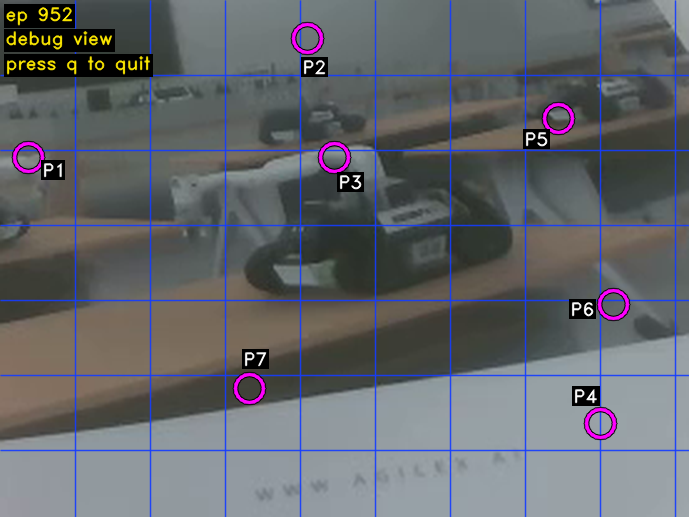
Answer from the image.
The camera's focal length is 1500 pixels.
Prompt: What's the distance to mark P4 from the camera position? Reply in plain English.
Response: Relative to the camera, mark P4 sits at a depth of 311 mm.

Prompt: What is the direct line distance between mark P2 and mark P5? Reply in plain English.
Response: From mark P2 to mark P5 it is 84 mm.

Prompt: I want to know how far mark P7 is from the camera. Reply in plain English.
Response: The range from the camera to mark P7 is 326 mm.

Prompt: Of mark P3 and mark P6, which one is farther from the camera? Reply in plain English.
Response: For mark P6 versus mark P3, the deeper object is mark P3.

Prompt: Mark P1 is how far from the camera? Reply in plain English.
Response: The photo places mark P1 at a depth of 402 mm.

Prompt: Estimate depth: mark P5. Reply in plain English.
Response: Mark P5 appears at a camera distance of 399 mm.

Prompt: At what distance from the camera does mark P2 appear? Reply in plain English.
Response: The camera is separated from mark P2 by 441 mm.

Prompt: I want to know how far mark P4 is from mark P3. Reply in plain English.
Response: Between mark P4 and mark P3, the distance is 115 mm.

